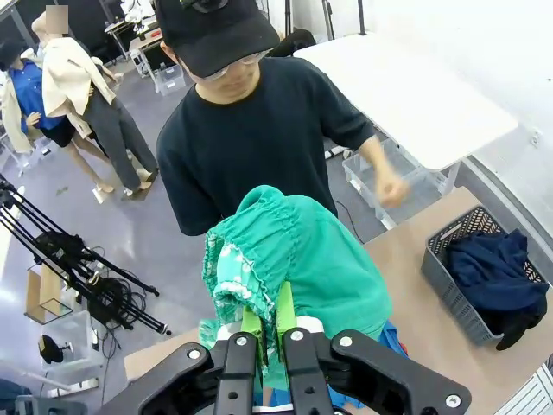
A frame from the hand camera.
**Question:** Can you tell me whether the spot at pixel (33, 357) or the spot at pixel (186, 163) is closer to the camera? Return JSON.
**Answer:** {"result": "spot at pixel (186, 163)"}

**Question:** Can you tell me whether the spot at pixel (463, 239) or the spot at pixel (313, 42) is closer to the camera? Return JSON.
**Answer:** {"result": "spot at pixel (463, 239)"}

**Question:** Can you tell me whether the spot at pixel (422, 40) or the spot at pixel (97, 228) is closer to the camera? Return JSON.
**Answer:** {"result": "spot at pixel (422, 40)"}

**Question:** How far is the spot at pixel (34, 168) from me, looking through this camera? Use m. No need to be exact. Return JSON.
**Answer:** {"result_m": 3.5}

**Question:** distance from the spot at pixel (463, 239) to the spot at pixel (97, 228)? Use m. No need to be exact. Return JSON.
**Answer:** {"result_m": 2.7}

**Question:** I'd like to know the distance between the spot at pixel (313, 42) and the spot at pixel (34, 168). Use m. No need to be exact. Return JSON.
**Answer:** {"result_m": 4.0}

